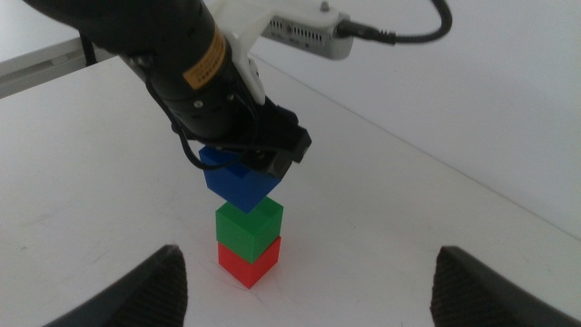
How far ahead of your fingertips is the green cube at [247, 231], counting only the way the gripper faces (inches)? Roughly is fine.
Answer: 10 inches
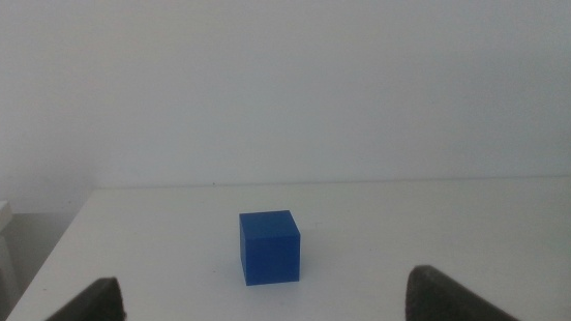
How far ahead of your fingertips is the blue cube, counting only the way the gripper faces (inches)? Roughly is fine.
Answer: 12 inches
